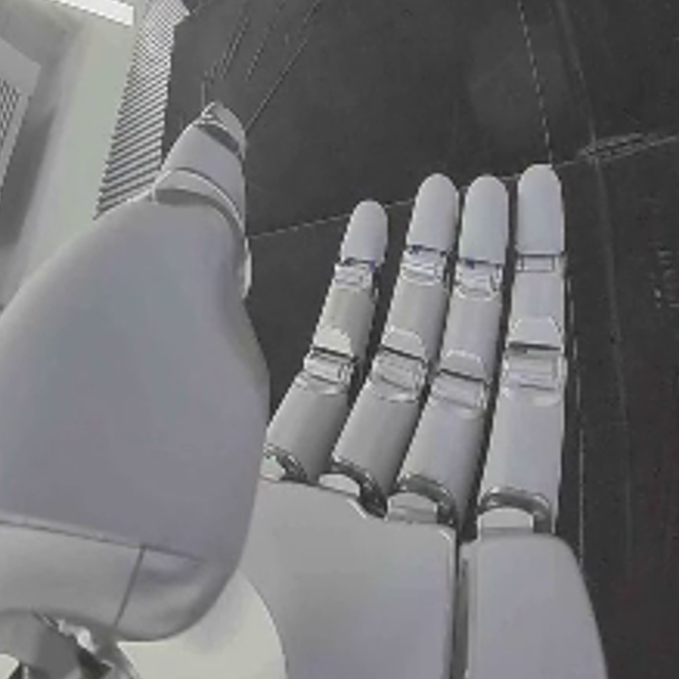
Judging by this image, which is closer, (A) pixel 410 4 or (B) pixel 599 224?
(B) pixel 599 224

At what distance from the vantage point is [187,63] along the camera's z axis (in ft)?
3.411

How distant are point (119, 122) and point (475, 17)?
1.194 meters

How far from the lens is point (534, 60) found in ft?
2.018

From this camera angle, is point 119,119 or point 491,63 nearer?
point 491,63

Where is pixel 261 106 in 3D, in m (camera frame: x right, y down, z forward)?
(-0.165, -0.419, 0.874)

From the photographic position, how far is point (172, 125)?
103.3cm

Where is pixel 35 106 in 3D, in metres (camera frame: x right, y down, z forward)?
(-1.483, -0.891, 1.560)

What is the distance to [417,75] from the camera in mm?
709

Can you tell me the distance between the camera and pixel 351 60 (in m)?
0.775

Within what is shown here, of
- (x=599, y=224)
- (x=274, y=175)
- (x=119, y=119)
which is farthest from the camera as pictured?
(x=119, y=119)

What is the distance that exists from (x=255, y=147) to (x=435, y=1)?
1.484 feet

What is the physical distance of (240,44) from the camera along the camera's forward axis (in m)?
0.934

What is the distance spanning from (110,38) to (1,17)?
62.2 centimetres

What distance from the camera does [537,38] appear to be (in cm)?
61.1

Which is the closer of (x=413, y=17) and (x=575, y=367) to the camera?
(x=575, y=367)

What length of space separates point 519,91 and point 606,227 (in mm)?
223

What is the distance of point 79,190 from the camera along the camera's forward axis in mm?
1408

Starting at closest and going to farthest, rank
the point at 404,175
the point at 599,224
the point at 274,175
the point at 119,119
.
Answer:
the point at 599,224, the point at 404,175, the point at 274,175, the point at 119,119

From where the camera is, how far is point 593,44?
56.8 centimetres

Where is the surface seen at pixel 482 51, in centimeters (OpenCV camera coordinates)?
(26.9, -38.4, 65.6)

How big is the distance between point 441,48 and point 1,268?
2.025 metres

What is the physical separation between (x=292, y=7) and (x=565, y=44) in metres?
0.615
